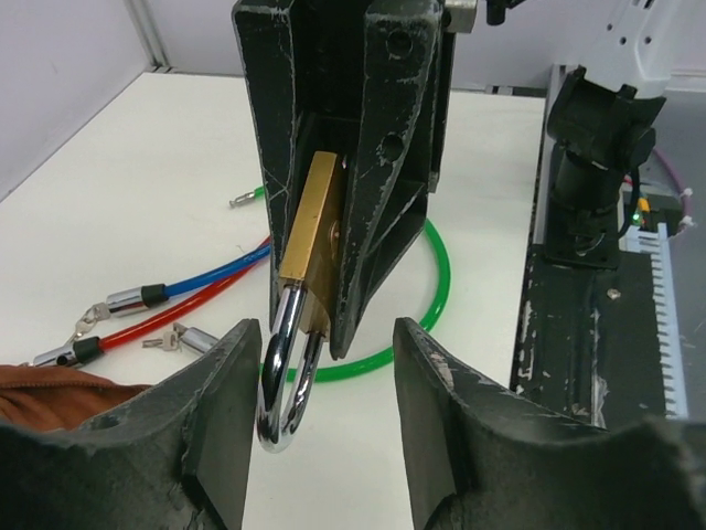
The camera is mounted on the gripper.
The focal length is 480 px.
**How much distance separates the camera from the spot at pixel (558, 389) in centimetres? Use a full sentence.**
Looking through the camera, the spot at pixel (558, 389) is about 40.5 cm away.

**How much distance separates the camera from the spot at pixel (186, 158) in centimetres? Use a full sentence.**
Looking through the camera, the spot at pixel (186, 158) is about 67.4 cm away.

**How much distance separates the camera from the spot at pixel (143, 262) in centimetres? Use a full sentence.**
Looking through the camera, the spot at pixel (143, 262) is about 54.7 cm away.

